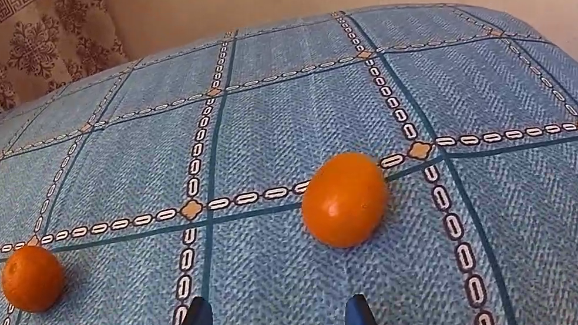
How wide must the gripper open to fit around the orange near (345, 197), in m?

About 0.034 m.

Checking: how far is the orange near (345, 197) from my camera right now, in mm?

About 141 mm.

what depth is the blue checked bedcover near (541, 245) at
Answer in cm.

About 12.9 cm.

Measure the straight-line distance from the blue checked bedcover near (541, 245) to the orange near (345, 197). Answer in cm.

About 9.3 cm.

